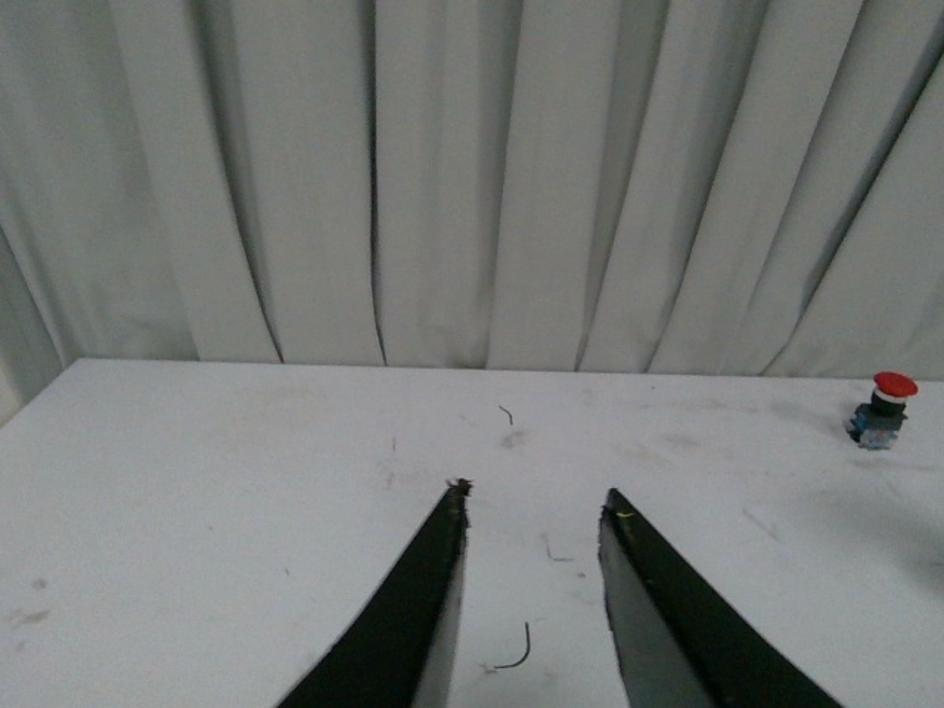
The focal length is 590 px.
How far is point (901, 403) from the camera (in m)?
0.576
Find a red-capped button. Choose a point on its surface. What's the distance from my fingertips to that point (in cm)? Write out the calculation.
Where the fingertips would meet: at (524, 486), depth: about 10.2 cm
Red-capped button: at (893, 384), depth: about 57.9 cm
Ahead = object depth - fingertip depth = 57.9 - 10.2 = 47.7 cm
Right of the fingertips: about 40.8 cm
Down from the fingertips: about 0.0 cm
Straight-line distance = sqrt(ahead^2 + right^2 + down^2) = sqrt(47.7^2 + 40.8^2 + 0.0^2) = 62.8 cm
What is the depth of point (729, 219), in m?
0.559
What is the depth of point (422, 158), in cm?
54.1
